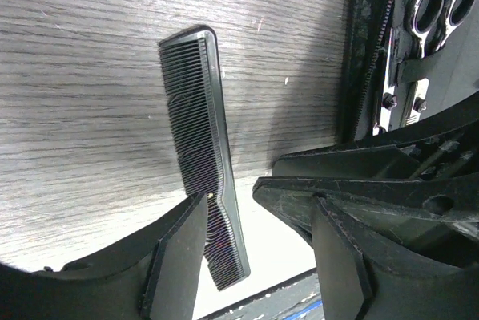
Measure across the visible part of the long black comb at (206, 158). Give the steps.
Physical span ≈ 2.4 cm
Opposite edges: (179, 162), (229, 155)
Span in the image = √((229 - 179)² + (162 - 155)²) = 50 px
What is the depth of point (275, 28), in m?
0.138
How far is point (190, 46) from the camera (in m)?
0.119
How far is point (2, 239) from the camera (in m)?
0.119
